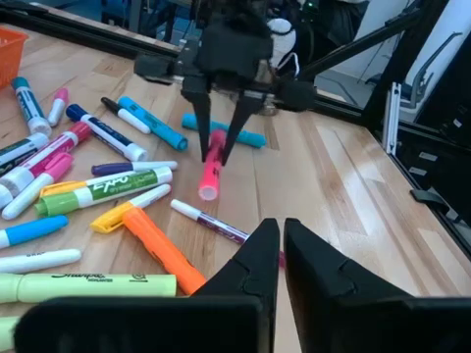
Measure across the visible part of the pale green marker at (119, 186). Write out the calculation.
Actual span ≈ 11.8 cm
Opposite edges: (37, 209), (171, 173)
Apparent span = √((171 - 37)² + (209 - 173)²) = 139 px
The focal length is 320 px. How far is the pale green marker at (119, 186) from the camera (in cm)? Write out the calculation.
Depth = focal length × actual span / apparent span = 320 × 11.8 / 139 = 27.2 cm
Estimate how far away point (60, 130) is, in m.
0.34
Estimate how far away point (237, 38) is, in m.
0.27
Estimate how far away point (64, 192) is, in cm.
25.7
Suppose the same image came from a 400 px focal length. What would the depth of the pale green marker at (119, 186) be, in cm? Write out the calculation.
Depth = focal length × actual span / apparent span = 400 × 11.8 / 139 = 34.0 cm
